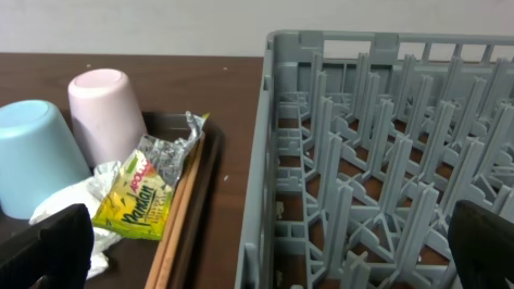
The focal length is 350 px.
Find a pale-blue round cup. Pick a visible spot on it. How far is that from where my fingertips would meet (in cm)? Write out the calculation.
Where the fingertips would meet: pixel (269, 233), depth: about 9.5 cm
Pale-blue round cup: pixel (36, 160), depth: about 28.4 cm
Forward = object depth - fingertip depth = 28.4 - 9.5 = 18.9 cm
Right of the fingertips: about -19.0 cm
Down from the fingertips: about 1.1 cm
Total distance = sqrt(forward^2 + right^2 + down^2) = sqrt(18.9^2 + (-19.0)^2 + 1.1^2) = 26.8 cm
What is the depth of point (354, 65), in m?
0.442
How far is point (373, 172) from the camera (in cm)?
34.5
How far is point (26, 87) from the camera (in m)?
0.514
